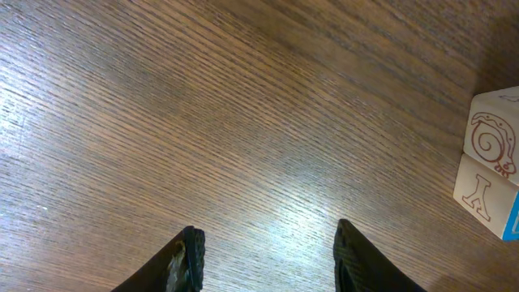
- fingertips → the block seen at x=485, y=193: 10.8 cm
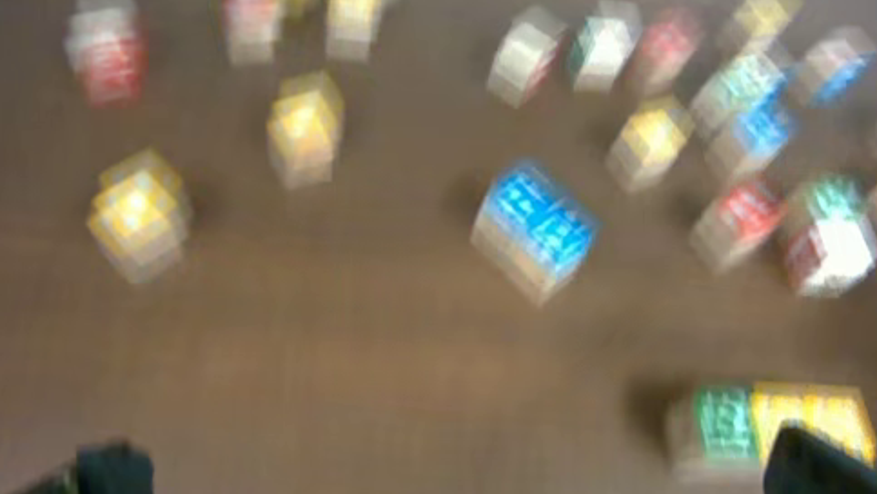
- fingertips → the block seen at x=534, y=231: 24.8 cm
